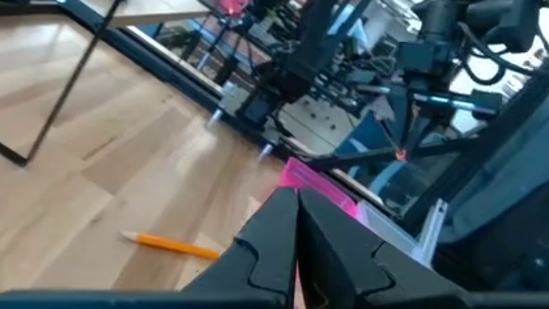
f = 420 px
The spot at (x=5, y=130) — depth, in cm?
37.7 cm.

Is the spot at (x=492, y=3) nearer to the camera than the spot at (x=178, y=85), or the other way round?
The spot at (x=492, y=3).

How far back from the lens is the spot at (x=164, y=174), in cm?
48.7 cm.

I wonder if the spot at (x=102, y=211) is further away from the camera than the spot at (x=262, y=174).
No.

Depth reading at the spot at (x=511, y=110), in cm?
73.5 cm.

